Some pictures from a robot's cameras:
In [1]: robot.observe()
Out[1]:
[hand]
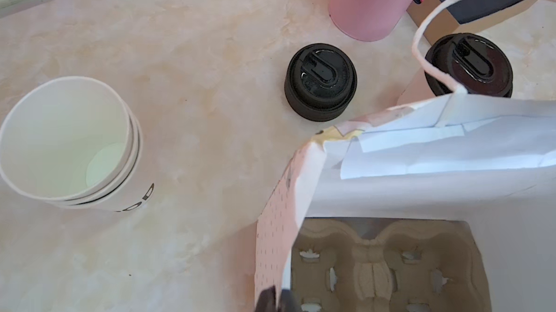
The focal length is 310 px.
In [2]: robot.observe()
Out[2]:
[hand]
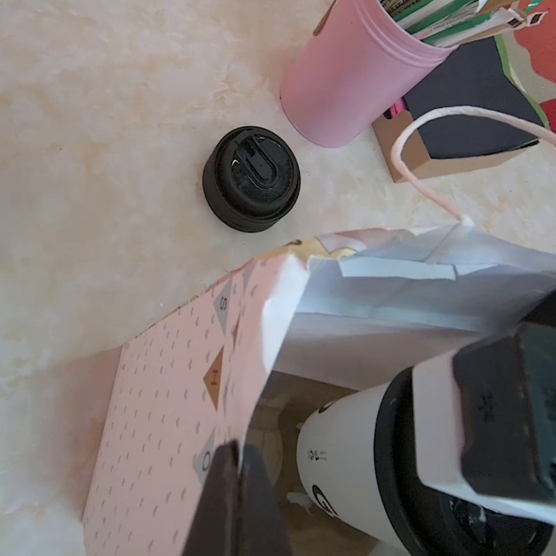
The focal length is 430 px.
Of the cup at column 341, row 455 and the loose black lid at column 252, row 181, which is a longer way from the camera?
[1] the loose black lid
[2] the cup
1
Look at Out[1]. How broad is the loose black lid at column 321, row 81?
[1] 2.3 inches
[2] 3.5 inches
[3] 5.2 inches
2
